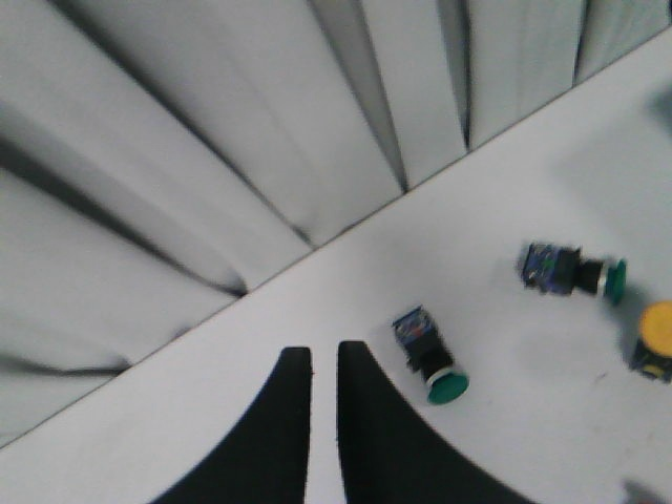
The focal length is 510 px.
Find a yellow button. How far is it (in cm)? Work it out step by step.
Pixel: (656, 317)
Edge pixels: (655, 303), (655, 352)
Span in pixels = 352 - 303 = 49 px
Actual span ≈ 3.3 cm
Distance from the camera = focal length × actual span / span in pixels = 510 × 3.3 / 49 = 34.3 cm
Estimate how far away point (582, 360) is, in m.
0.435
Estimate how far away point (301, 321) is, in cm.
54.2
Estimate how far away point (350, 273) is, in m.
0.550
